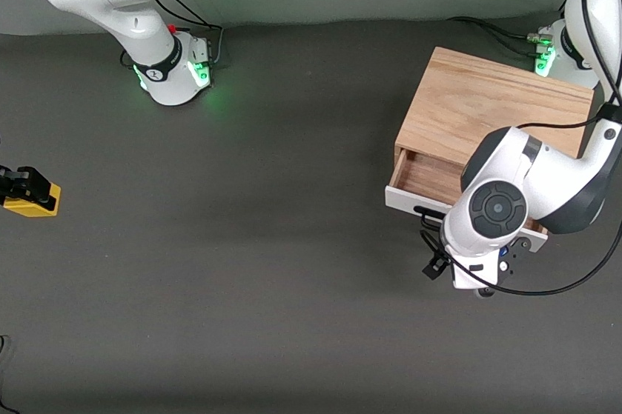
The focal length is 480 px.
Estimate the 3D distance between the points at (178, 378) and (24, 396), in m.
0.326
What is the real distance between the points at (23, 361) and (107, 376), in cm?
19.8
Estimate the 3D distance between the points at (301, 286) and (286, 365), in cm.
17.5
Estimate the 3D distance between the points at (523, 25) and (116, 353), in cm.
129.9
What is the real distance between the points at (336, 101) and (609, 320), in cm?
81.8
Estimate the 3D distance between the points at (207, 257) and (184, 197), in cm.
17.3
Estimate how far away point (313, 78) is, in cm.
126.6
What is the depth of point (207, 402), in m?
1.002
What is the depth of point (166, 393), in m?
1.006
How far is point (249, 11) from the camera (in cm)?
133.0
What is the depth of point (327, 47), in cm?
129.8
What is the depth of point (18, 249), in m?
1.145
